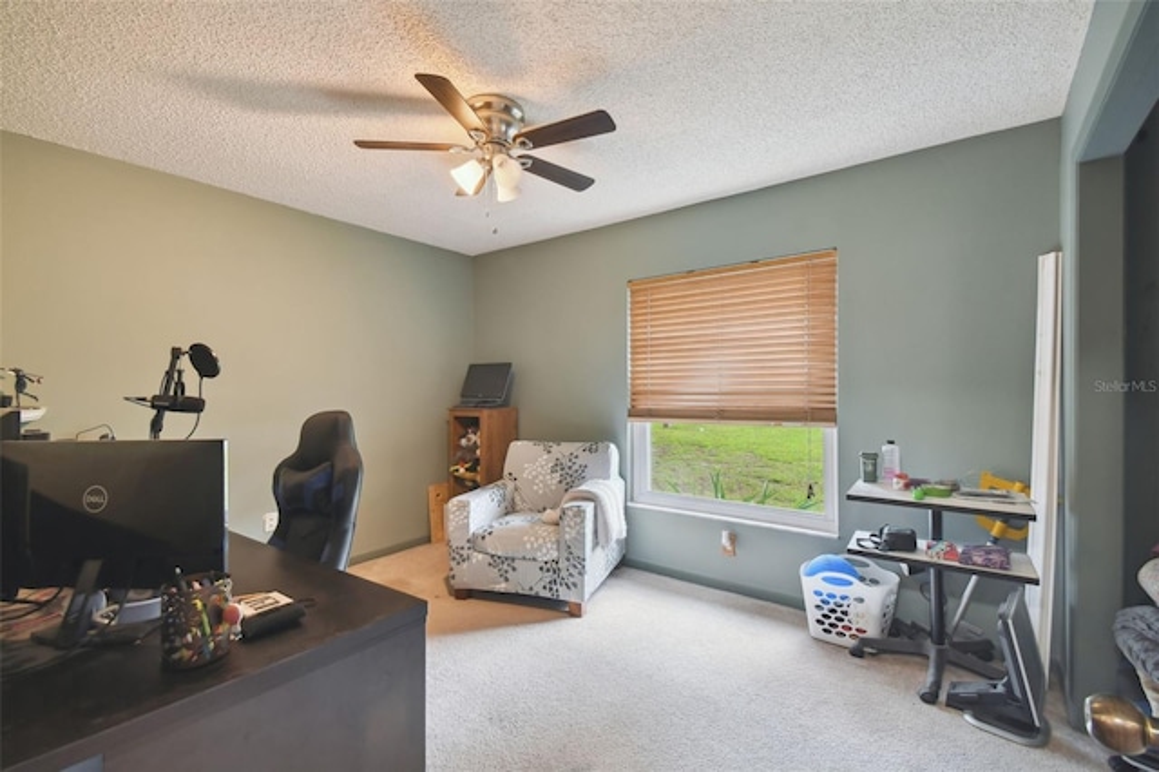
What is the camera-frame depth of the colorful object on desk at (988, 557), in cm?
200.8
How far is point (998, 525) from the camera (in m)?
2.195
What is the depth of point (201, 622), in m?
0.856
